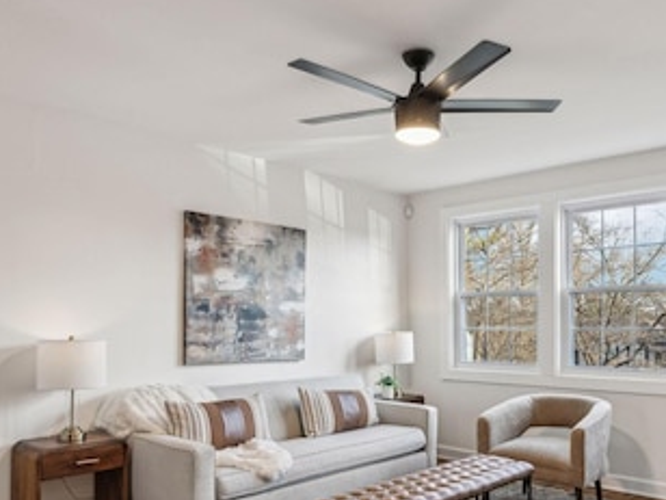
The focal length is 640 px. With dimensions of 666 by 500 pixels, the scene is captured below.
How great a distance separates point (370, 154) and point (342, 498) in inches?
106

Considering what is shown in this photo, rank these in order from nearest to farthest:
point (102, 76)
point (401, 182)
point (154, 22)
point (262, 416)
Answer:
point (154, 22) → point (102, 76) → point (262, 416) → point (401, 182)

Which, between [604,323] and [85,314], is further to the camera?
[604,323]

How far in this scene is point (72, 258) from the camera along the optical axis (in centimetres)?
405

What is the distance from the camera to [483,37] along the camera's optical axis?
9.26 ft

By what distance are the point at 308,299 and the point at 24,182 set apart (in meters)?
2.20

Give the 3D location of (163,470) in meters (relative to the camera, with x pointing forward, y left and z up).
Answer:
(3.46, 0.90, -1.19)

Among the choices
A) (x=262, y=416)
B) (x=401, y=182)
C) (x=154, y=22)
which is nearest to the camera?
(x=154, y=22)

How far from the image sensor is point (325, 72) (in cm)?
262

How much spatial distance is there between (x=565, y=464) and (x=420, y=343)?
240 centimetres

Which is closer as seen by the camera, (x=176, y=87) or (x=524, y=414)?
(x=176, y=87)

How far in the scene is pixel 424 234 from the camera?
19.9 ft

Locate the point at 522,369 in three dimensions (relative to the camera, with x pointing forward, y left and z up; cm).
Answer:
(528, -162, -102)

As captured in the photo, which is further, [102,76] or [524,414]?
[524,414]

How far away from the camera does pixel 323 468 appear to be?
387cm

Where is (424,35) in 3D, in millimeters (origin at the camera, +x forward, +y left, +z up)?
(2835, -407, 907)

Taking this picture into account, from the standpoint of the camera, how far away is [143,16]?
2812 mm

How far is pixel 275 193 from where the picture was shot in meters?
5.12

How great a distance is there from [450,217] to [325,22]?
3343 mm

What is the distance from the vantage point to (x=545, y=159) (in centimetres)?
483

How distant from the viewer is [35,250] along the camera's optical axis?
391 centimetres

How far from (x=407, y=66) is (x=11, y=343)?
2639mm

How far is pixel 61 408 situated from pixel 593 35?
3497 mm
